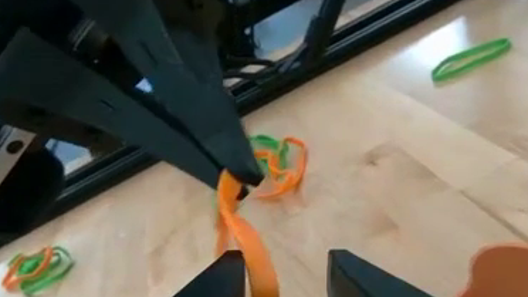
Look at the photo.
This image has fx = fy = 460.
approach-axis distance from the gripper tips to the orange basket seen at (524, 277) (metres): 0.064
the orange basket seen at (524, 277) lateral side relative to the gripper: right
